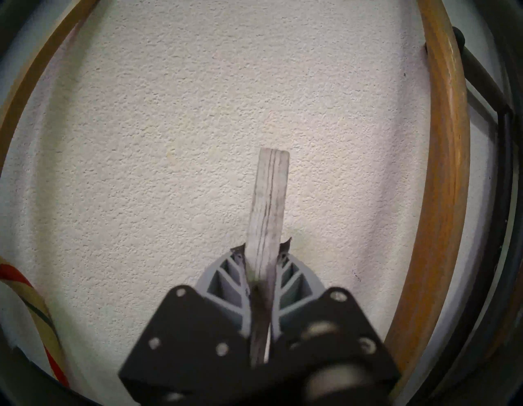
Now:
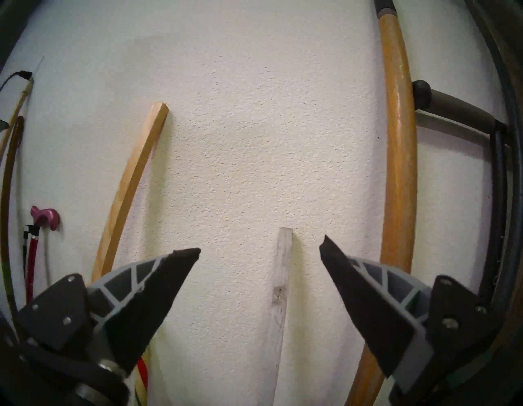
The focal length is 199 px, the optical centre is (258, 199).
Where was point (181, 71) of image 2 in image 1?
out of view
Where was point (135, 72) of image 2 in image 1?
out of view
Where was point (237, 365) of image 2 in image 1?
hidden
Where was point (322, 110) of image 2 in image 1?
[341, 18]
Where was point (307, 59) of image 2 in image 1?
out of view
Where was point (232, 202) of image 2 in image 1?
[187, 124]
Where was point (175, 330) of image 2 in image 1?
[91, 327]
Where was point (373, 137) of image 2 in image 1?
[398, 73]
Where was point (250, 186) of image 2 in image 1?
[221, 100]
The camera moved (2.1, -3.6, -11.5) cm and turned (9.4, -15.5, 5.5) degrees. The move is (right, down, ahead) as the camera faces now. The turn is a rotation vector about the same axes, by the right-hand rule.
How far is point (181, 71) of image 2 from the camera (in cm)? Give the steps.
Same point in image 1: out of view, so can't triangulate
Depth ~ 32.4 cm
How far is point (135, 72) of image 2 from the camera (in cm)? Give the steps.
Same point in image 1: out of view, so can't triangulate
Depth ~ 33.8 cm
